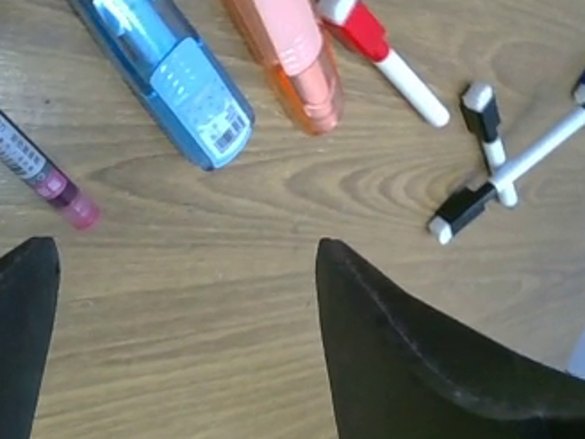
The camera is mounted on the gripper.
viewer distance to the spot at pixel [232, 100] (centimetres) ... 22
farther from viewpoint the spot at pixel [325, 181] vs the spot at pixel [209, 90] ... spot at pixel [325, 181]
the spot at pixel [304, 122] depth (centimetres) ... 26
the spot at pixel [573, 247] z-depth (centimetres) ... 56
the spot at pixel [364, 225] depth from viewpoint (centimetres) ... 33
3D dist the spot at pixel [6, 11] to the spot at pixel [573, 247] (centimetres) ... 49
